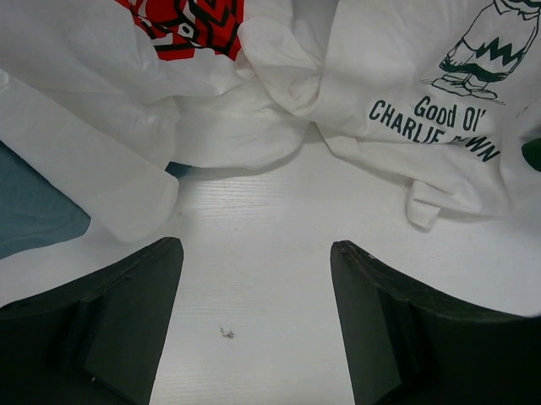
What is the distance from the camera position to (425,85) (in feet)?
1.484

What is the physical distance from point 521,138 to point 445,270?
0.747 ft

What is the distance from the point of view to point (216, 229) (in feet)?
1.401

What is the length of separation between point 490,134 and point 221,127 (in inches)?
15.10

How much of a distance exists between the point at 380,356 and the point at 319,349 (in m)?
0.348

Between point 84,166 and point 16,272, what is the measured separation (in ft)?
0.899

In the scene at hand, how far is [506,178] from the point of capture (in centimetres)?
46.1

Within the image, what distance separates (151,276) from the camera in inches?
4.46

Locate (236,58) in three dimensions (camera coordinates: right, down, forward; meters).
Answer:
(-0.040, -0.192, 0.422)

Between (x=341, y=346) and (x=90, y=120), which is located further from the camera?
(x=341, y=346)

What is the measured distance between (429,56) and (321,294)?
33.8 centimetres

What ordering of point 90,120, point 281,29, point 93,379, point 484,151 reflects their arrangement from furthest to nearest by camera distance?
point 484,151 → point 281,29 → point 90,120 → point 93,379

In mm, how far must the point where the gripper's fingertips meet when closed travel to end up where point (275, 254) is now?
279

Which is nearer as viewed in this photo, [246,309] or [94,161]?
[94,161]

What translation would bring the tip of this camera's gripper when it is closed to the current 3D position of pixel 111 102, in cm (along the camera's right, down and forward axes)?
(-11.6, -9.9, 10.6)

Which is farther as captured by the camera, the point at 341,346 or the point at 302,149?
the point at 302,149

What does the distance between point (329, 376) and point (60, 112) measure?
38.7cm

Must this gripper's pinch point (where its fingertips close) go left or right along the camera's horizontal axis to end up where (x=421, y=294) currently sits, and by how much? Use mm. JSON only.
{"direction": "right", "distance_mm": 45}

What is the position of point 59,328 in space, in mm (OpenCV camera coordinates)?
(-40, 24, 64)

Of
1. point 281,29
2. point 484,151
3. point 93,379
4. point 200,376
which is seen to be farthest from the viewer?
point 484,151

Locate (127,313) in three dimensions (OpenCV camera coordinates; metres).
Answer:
(-0.040, 0.030, 0.094)

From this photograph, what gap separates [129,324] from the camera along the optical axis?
96mm

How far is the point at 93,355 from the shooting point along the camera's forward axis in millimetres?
76

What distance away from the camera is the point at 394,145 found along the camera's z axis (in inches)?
18.19

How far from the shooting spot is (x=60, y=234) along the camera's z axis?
0.266 metres

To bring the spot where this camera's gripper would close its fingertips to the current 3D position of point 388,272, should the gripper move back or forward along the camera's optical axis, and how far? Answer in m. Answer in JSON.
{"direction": "back", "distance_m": 0.050}

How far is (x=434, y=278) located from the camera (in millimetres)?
429
